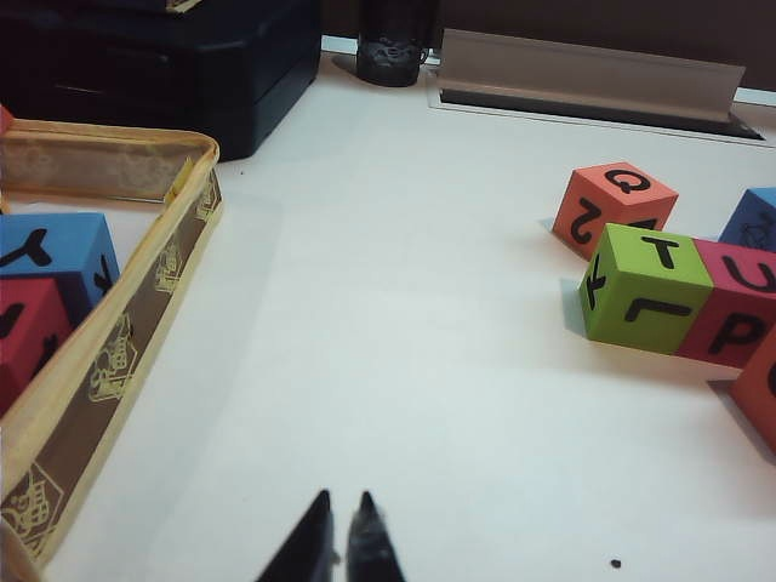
Question: Measured only along the gripper's pointing direction, how far away from the fingertips is the yellow-rimmed tin at (123,365)? Measure in centimetres.
Answer: 13.2

Question: I need the approach-axis distance from the fingertips to the magenta block at (740,304). Measure in centimetres.
Answer: 18.7

Question: How far is the yellow-rimmed tin at (123,365) displaced sideways from the gripper fingers? Measure in centimetres. Count right as positive.
Answer: -11.4

